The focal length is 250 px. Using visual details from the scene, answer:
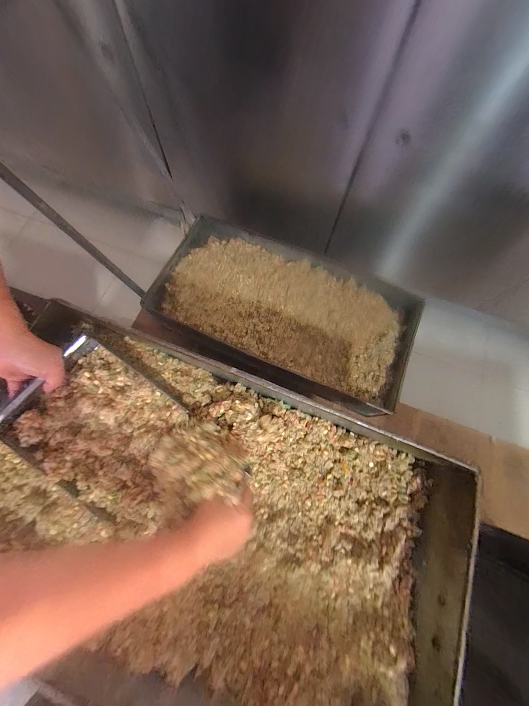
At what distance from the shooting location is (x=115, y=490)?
39.4cm

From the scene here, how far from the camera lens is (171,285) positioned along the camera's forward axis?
0.93 meters

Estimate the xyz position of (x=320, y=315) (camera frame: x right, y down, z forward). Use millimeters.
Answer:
(210, -141, 931)

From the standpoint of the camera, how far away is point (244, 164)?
88.8cm

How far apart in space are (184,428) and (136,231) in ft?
4.51

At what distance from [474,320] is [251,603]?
4.427 feet

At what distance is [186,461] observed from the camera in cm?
35.9

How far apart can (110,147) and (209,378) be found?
1.46 m

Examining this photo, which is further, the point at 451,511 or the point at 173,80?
the point at 173,80

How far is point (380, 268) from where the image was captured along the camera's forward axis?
1265 millimetres

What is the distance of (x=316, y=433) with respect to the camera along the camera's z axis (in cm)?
46.2

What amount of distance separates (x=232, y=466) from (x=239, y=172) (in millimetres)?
1014

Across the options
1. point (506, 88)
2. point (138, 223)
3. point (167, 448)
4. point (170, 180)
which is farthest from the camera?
point (138, 223)

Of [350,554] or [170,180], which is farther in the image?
[170,180]

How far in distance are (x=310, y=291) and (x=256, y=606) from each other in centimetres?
84.9

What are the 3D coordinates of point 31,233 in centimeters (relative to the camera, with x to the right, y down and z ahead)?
(-125.3, -64.1, 134.1)

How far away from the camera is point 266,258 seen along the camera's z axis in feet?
3.20

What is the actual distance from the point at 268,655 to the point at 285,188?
1.16 m

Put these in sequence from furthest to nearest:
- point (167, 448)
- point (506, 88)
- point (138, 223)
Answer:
point (138, 223), point (506, 88), point (167, 448)

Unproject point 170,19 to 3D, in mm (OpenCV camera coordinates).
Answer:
(-230, -813, 608)

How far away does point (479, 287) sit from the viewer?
1036 mm

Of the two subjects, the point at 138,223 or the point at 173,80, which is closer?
the point at 173,80

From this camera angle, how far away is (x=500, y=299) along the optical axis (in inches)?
39.59
